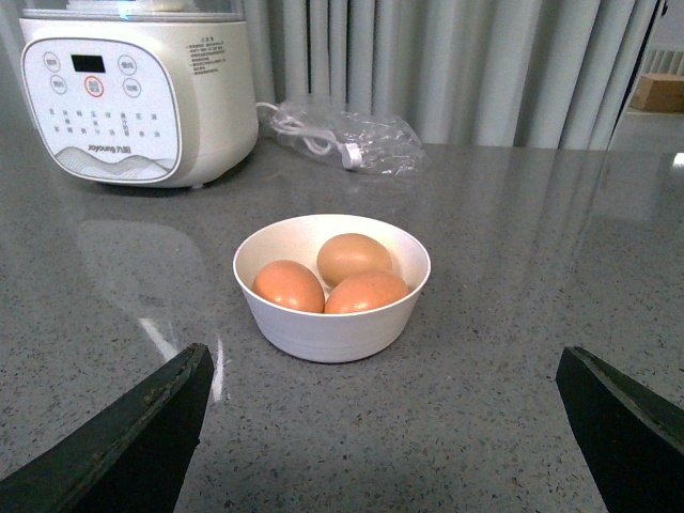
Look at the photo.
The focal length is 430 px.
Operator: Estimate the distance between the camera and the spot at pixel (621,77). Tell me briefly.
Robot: That's 600 mm.
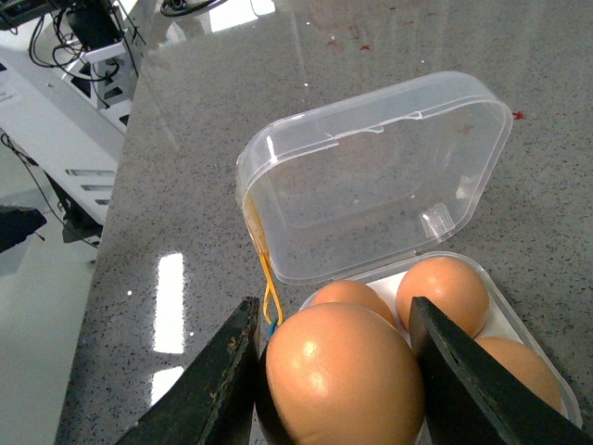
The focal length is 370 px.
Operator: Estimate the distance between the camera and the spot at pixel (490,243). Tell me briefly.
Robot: That's 242 mm.
